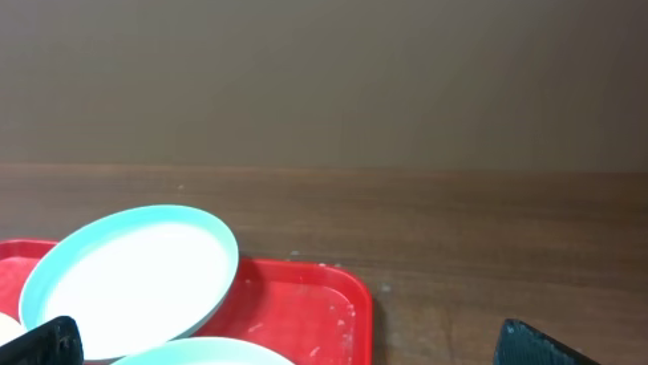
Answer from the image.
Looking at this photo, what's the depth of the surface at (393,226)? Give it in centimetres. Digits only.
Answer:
49.5
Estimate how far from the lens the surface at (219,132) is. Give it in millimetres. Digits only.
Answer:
615
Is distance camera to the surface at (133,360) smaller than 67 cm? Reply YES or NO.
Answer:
YES
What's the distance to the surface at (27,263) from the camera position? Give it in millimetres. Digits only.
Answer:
419
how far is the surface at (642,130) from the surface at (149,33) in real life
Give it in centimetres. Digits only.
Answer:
65.1
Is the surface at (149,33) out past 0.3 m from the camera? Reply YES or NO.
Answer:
YES
